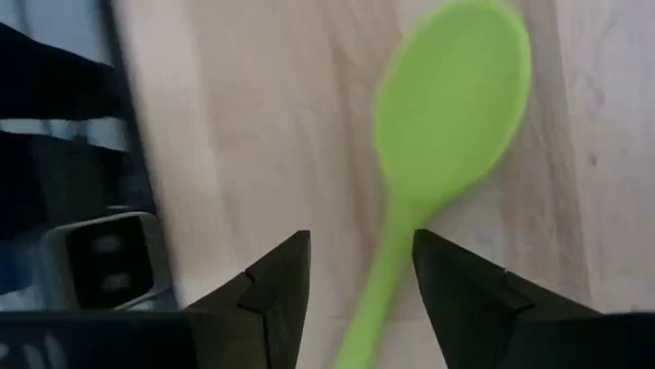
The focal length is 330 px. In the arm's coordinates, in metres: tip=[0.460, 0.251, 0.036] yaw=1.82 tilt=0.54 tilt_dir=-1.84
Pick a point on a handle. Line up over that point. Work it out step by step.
Handle: at (396, 232)
Spot straight below the gripper: (388, 226)
Offset right in the image: about 0.004 m
Offset up in the image: about -0.002 m
Image right, in the arm's axes = (cos(yaw), sin(yaw)) = (cos(1.82), sin(1.82)) = (-0.247, 0.969)
Image up, in the arm's axes = (-sin(yaw), cos(yaw)) = (-0.969, -0.247)
Move = offset right * image right + offset up * image up = 0.004 * (-0.247, 0.969) + (-0.002) * (-0.969, -0.247) = (0.001, 0.004) m
New position = tip + move = (0.460, 0.251) + (0.001, 0.004) = (0.461, 0.255) m
Distance to move = sqrt(0.001^2 + 0.004^2) = 0.004 m
Lined up to begin with (within 0.02 m)? 0.004 < 0.02, so yes
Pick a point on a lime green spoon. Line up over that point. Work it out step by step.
Lime green spoon: at (453, 90)
Spot straight below the gripper: (388, 226)
Offset right in the image: about 0.024 m
Offset up in the image: about 0.051 m
Image right, in the arm's axes = (cos(yaw), sin(yaw)) = (cos(1.82), sin(1.82)) = (-0.247, 0.969)
Image up, in the arm's axes = (-sin(yaw), cos(yaw)) = (-0.969, -0.247)
Move = offset right * image right + offset up * image up = 0.024 * (-0.247, 0.969) + 0.051 * (-0.969, -0.247) = (-0.055, 0.011) m
New position = tip + move = (0.460, 0.251) + (-0.055, 0.011) = (0.405, 0.262) m
Distance to move = sqrt((-0.055)^2 + 0.011^2) = 0.056 m
Lined up to begin with (within 0.02 m)? 0.056 >= 0.02, so no
